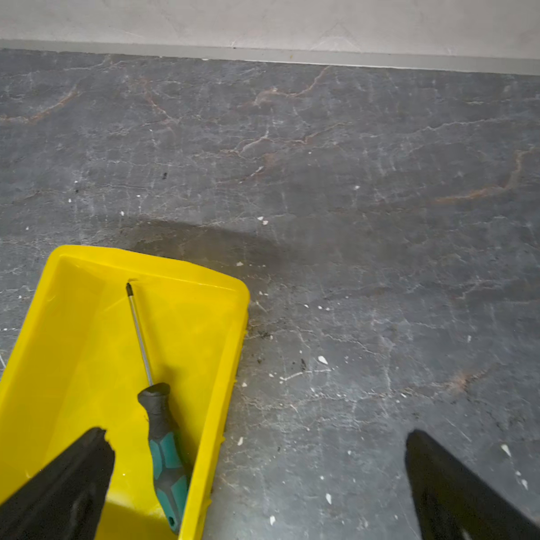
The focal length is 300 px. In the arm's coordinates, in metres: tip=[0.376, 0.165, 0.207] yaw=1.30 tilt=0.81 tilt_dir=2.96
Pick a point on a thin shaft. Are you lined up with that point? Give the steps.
Thin shaft: pixel (142, 351)
Where the gripper would land if lowered straight down: (286, 404)
Error right in the image ≈ -0.140 m
Error up in the image ≈ 0.044 m
Image right, in the arm's axes = (cos(yaw), sin(yaw)) = (cos(1.30), sin(1.30)) = (0.267, 0.964)
Image up, in the arm's axes = (-sin(yaw), cos(yaw)) = (-0.964, 0.267)
Move = error right · image right + error up · image up = -0.140 · (0.267, 0.964) + 0.044 · (-0.964, 0.267) = (-0.080, -0.123) m
Target = tip + move = (0.376, 0.165) + (-0.080, -0.123) = (0.296, 0.042) m
Length of the move = √((-0.080)² + (-0.123)²) = 0.147 m
Lined up (within 0.02 m)? 0.147 ≥ 0.02, so no
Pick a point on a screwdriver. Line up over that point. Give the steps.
Screwdriver: pixel (169, 467)
Where the gripper would land if lowered straight down: (286, 404)
Error right in the image ≈ -0.095 m
Error up in the image ≈ -0.044 m
Image right, in the arm's axes = (cos(yaw), sin(yaw)) = (cos(1.30), sin(1.30)) = (0.267, 0.964)
Image up, in the arm's axes = (-sin(yaw), cos(yaw)) = (-0.964, 0.267)
Move = error right · image right + error up · image up = -0.095 · (0.267, 0.964) + (-0.044) · (-0.964, 0.267) = (0.017, -0.103) m
Target = tip + move = (0.376, 0.165) + (0.017, -0.103) = (0.393, 0.062) m
Length of the move = √(0.017² + (-0.103)²) = 0.104 m
Already lined up (within 0.02 m)? 0.104 ≥ 0.02, so no
